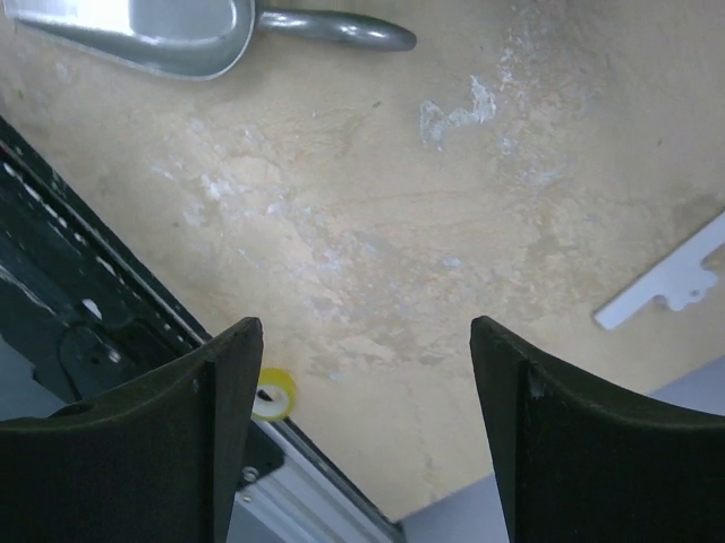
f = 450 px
(1) State whether the metal scoop appears left or right of the gripper.
Solution: That's left.
(2) Going 100 mm along the direction the fingers point: short of the metal scoop still? Answer yes or no.
Solution: Yes
